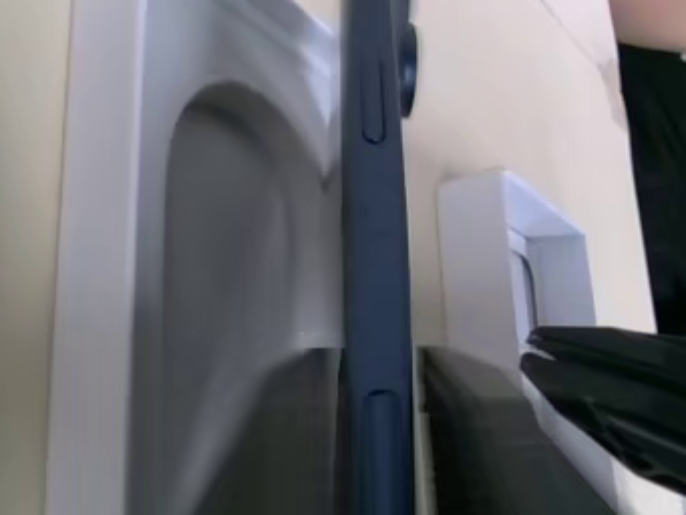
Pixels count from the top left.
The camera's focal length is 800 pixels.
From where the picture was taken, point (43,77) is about 139 mm away.
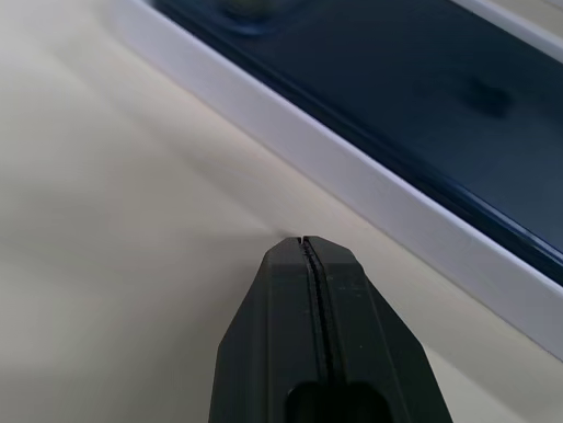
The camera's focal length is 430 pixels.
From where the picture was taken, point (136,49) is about 124 mm away.
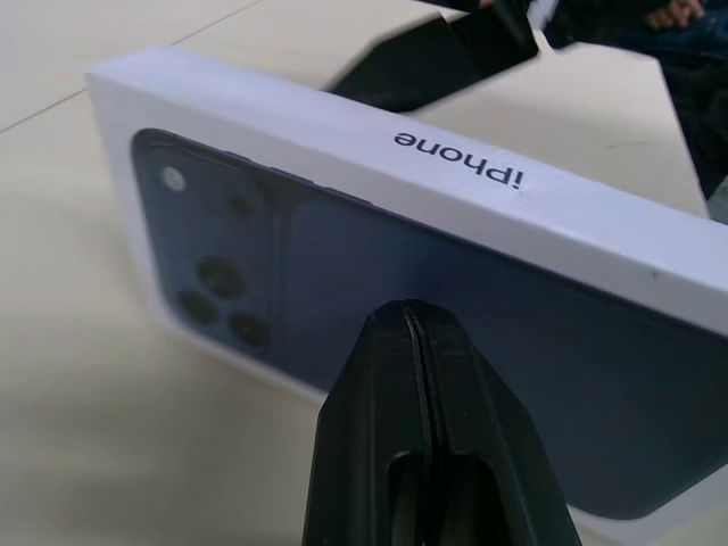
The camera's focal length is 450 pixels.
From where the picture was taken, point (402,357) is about 71 mm away.
